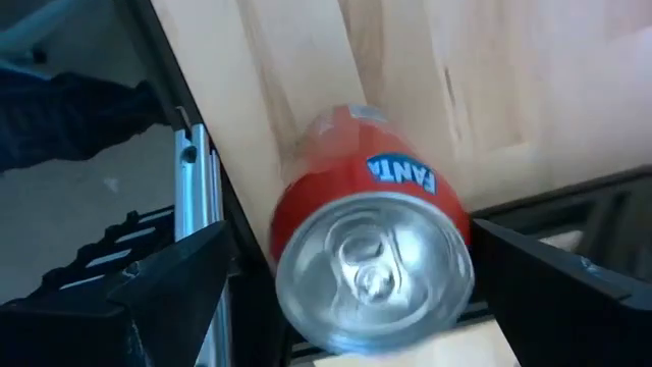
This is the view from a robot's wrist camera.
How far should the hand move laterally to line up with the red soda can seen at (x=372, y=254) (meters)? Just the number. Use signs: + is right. 0.003
